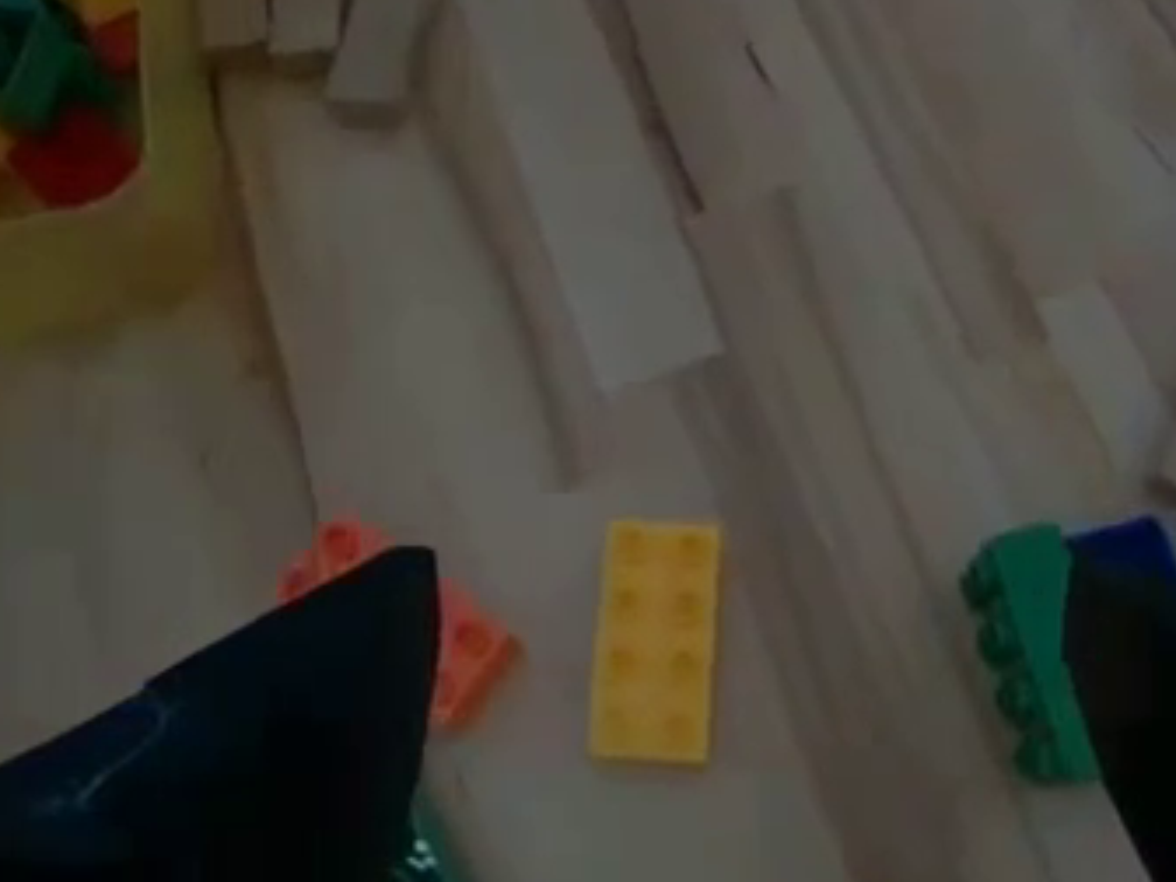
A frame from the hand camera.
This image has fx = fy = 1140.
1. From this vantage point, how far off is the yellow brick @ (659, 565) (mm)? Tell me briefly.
Roughly 314 millimetres.
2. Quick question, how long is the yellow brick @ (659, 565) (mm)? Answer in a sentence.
That's around 63 millimetres.
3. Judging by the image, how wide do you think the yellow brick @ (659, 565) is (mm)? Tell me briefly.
32 millimetres or so.
